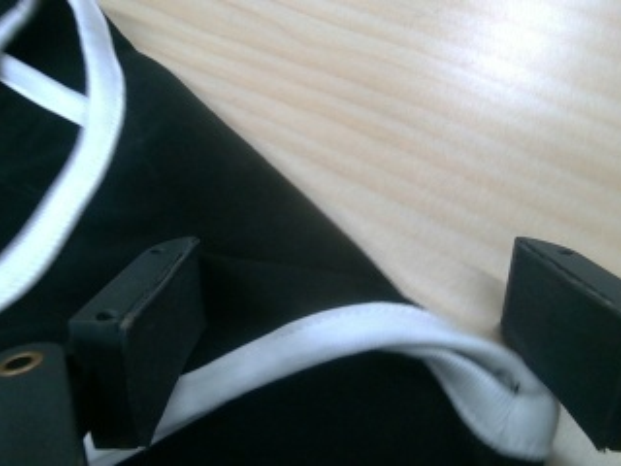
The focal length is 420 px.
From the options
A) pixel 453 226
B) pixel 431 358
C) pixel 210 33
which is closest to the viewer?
pixel 431 358

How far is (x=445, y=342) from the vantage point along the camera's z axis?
0.273 feet

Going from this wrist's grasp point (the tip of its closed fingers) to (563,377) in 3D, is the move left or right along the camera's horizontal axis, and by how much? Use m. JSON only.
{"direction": "right", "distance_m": 0.035}

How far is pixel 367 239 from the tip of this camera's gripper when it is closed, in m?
0.01

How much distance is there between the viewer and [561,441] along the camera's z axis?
0.08 metres

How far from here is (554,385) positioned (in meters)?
0.08

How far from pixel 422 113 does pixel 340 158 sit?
32 mm

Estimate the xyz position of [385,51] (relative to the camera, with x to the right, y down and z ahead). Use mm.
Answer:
(27, -65, 151)

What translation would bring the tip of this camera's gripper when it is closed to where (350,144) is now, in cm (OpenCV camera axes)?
(0.3, -3.5, 2.3)

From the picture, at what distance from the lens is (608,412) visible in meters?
0.07

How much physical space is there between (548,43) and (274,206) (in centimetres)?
11.8

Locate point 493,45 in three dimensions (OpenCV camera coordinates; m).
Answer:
(0.065, -0.067, 0.149)

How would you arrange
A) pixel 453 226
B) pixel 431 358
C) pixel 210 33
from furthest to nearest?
pixel 210 33
pixel 453 226
pixel 431 358

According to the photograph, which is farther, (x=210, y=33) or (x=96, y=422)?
(x=210, y=33)

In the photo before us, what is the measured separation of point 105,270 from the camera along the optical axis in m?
0.10

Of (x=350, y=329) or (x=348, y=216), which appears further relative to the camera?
(x=348, y=216)

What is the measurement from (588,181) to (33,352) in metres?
0.14

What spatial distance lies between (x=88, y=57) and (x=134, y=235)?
74 millimetres

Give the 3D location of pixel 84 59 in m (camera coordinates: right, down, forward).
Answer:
(-0.077, -0.059, 0.144)

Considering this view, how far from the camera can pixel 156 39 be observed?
0.533ft

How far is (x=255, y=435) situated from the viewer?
3.34 inches

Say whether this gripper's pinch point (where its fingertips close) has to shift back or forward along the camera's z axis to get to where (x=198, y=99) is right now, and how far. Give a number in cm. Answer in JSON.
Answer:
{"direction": "forward", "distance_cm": 2.6}

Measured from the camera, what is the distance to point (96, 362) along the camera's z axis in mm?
64

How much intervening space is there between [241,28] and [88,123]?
7.0cm

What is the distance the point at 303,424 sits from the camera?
0.08 meters

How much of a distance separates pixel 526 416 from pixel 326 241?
2.11 inches

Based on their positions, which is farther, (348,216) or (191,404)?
(348,216)
